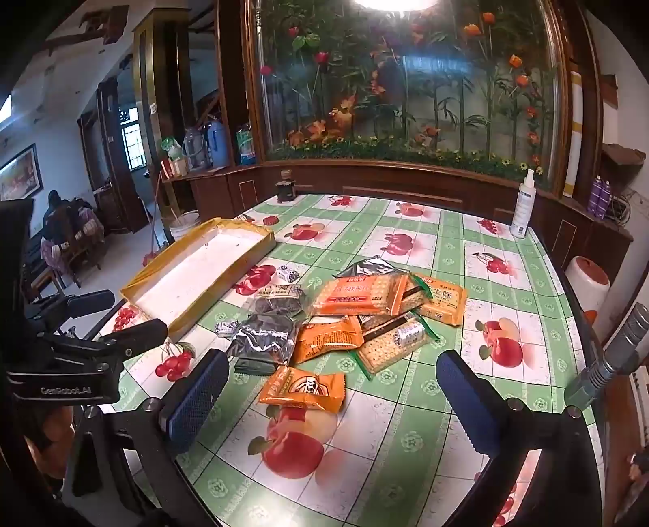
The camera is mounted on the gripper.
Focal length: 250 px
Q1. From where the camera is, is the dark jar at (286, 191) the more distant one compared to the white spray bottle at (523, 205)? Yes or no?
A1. yes

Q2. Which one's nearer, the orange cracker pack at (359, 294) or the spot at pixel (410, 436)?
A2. The spot at pixel (410, 436), I think.

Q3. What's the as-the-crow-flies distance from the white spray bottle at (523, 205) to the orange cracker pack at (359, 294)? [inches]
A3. About 19.1 in apart.

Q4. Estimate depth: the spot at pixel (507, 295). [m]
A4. Somewhere near 0.343 m.

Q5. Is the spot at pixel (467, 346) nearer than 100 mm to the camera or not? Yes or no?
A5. no

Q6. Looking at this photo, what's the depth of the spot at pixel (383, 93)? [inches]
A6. Its depth is about 40.6 in.

